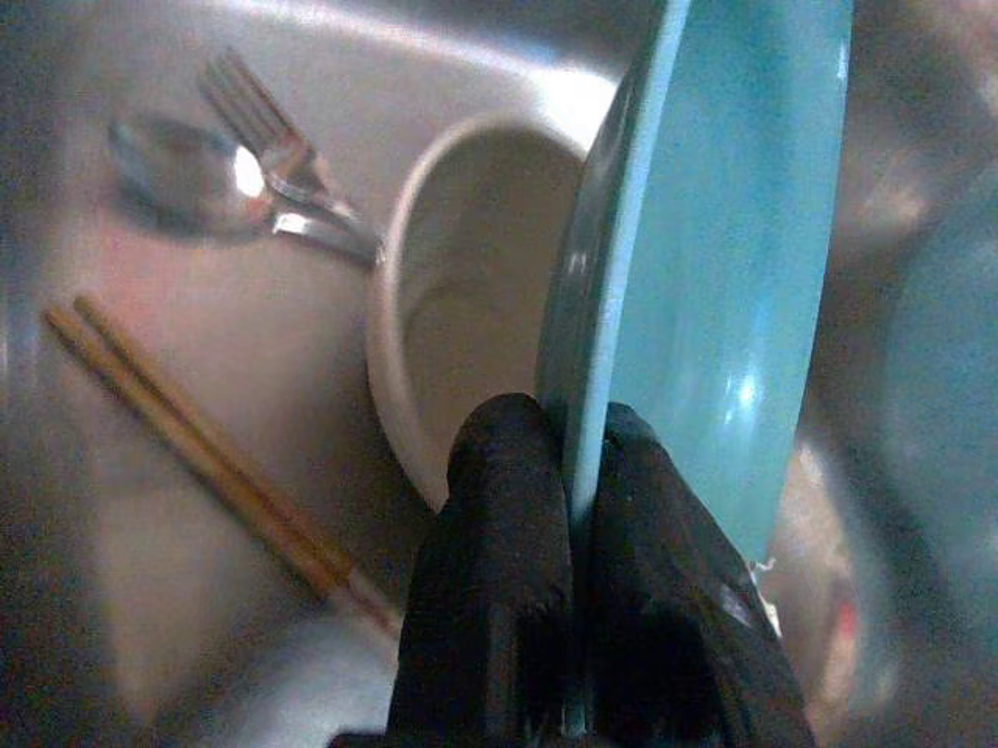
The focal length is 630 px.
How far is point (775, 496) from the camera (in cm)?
23.0
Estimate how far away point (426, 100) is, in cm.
27.6
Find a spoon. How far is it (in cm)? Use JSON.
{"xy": [206, 179], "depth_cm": 20.9}
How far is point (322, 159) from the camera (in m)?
0.238
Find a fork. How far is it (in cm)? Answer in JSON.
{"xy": [297, 170], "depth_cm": 23.1}
